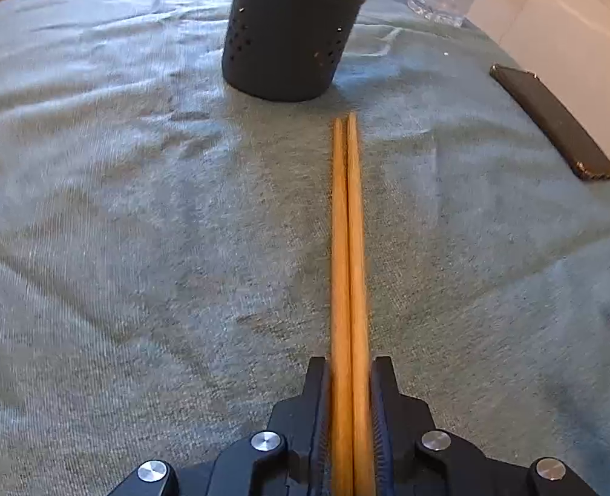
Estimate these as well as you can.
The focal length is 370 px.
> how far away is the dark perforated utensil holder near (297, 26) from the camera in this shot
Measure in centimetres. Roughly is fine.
Its depth is about 17 centimetres.
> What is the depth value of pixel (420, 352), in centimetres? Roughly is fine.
Maybe 14 centimetres.
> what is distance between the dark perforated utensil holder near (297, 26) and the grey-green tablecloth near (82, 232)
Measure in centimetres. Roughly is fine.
roughly 14 centimetres
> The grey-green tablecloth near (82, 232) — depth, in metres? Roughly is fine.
0.14 metres or so.
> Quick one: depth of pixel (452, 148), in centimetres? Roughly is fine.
Close to 23 centimetres.
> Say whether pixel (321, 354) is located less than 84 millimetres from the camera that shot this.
Nope.
